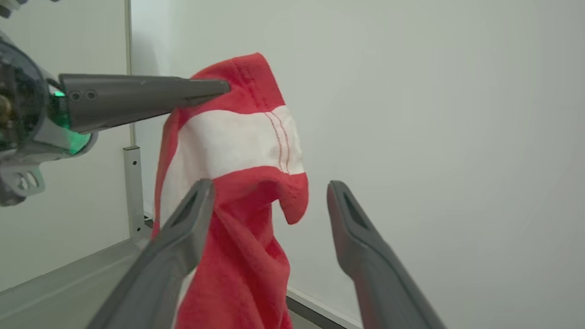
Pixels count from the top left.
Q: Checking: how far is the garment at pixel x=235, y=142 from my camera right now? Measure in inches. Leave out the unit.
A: 5.7
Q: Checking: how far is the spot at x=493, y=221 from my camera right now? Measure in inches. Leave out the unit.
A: 19.9
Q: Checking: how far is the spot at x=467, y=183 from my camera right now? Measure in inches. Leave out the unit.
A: 20.4
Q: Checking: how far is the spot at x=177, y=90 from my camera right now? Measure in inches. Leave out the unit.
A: 5.6
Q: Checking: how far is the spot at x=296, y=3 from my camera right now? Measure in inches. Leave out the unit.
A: 24.6
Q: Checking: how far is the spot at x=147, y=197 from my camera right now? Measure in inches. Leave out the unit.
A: 33.7
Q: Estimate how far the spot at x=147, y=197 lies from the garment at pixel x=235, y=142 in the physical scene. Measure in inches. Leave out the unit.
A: 32.8
